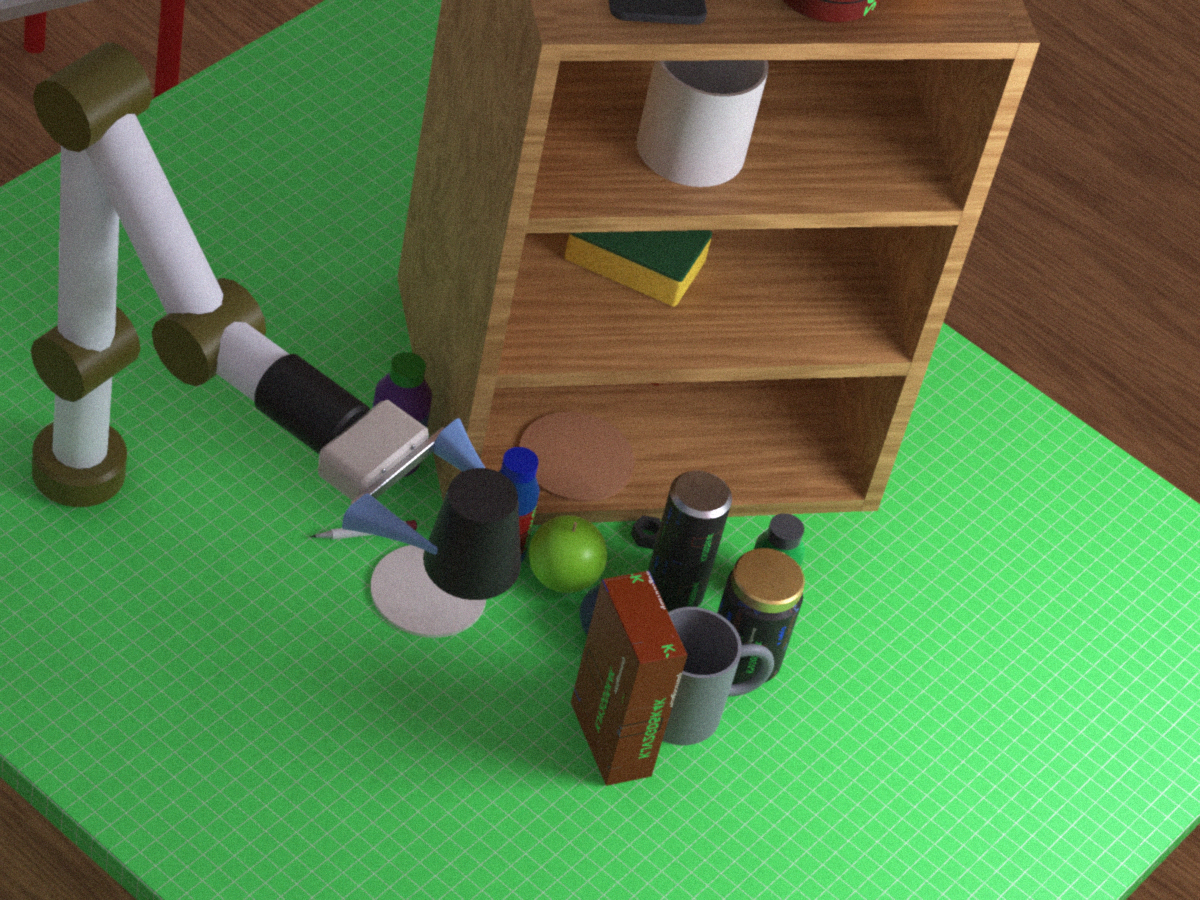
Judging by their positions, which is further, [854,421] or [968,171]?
[854,421]

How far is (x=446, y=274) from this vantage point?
2.69m

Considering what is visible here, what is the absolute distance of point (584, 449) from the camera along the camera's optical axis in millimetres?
2785

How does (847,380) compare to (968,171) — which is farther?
(847,380)

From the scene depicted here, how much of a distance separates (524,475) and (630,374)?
123 millimetres

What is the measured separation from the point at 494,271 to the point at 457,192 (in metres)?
0.15

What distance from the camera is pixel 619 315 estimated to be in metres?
2.65

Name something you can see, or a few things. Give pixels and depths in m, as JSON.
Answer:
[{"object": "box", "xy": [628, 677], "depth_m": 2.475}, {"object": "can", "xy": [689, 538], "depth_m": 2.624}]

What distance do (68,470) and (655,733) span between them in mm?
552

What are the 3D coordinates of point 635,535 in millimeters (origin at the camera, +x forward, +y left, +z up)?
(2744, -31, -75)

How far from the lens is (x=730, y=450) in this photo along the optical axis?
2.82 metres

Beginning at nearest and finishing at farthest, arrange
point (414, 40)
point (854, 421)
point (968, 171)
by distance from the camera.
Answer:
1. point (968, 171)
2. point (854, 421)
3. point (414, 40)

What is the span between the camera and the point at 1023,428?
2919mm

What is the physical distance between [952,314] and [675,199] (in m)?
1.67

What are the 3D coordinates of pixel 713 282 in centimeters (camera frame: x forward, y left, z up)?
(269.9, -9.8, 14.4)

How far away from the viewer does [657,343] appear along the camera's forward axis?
2.64 meters

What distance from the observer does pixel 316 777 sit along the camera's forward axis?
2.53m

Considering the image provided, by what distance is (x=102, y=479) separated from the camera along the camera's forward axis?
2655 millimetres
